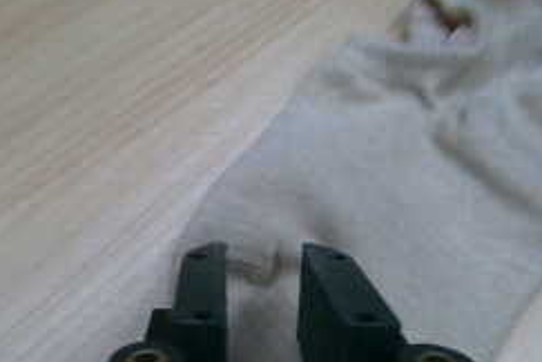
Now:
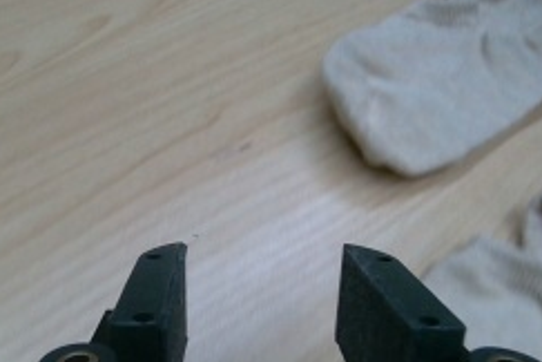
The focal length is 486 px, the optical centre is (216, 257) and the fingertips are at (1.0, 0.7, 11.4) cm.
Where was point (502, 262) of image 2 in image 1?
[378, 59]
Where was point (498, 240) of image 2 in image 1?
[373, 35]
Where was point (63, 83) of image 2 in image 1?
out of view
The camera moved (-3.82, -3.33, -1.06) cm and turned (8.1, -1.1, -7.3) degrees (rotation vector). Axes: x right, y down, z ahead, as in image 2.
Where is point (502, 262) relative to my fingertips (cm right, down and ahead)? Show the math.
Same point in image 1: (378, 59)
Lens distortion: small
With the camera's turn undone = (378, 59) rotated by (-8.1, 1.1, 7.3) degrees = (400, 156)
Parallax in y = 156 − 262 = -106 px
Pixels from centre = 156 − 257 = -101 px
Depth = (focal length × move down − pixels from centre × move ahead) ÷ parallax = (486 × (-3.33) − (-101) × (-1.06)) ÷ (-106) = (-1618.38 − 107.06) ÷ (-106) = -1725.44 ÷ (-106) = 16.3 cm
Right of the camera = (x − centre x) × depth ÷ focal length = (502 − 216) × 16.3 ÷ 486 = 9.6 cm
Down from the camera = (y − centre y) × depth ÷ focal length = (262 − 257) × 16.3 ÷ 486 = 0.2 cm
From the fingertips = (right, down, depth) − fingertips = (9.6, 0.2, 16.3) − (1.0, 0.7, 11.4) = (8.6, -0.5, 4.9) cm
Between the fingers? no
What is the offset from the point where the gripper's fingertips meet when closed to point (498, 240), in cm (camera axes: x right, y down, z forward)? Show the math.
Same point in image 1: (373, 35)
Lens distortion: small
With the camera's turn undone = (373, 35) rotated by (-8.1, 1.1, 7.3) degrees = (397, 133)
Parallax in y = 133 − 240 = -107 px
Pixels from centre = 133 − 257 = -124 px
Depth = (focal length × move down − pixels from centre × move ahead) ÷ parallax = (486 × (-3.33) − (-124) × (-1.06)) ÷ (-107) = (-1618.38 − 131.44) ÷ (-107) = -1749.82 ÷ (-107) = 16.4 cm
Right of the camera = (x − centre x) × depth ÷ focal length = (498 − 216) × 16.4 ÷ 486 = 9.5 cm
Down from the camera = (y − centre y) × depth ÷ focal length = (240 − 257) × 16.4 ÷ 486 = -0.6 cm
From the fingertips = (right, down, depth) − fingertips = (9.5, -0.6, 16.4) − (1.0, 0.7, 11.4) = (8.5, -1.3, 5.0) cm
Between the fingers? no
